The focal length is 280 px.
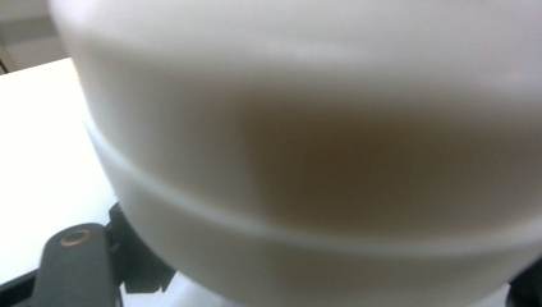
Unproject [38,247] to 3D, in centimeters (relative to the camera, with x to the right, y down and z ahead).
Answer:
(-10.7, 4.3, 12.7)

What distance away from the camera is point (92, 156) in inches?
6.80

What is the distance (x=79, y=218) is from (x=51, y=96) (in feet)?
0.446

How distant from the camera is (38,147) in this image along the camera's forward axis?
175mm

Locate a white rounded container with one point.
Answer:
[307,159]

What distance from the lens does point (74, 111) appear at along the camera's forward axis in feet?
0.675

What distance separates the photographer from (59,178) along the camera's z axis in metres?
0.158

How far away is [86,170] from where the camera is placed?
164 millimetres

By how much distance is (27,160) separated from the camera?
16.7 centimetres

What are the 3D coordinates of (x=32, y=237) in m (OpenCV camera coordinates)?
(-0.113, 0.040, 0.130)

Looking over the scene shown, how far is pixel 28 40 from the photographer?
1058mm

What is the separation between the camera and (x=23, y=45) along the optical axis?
105.3 cm
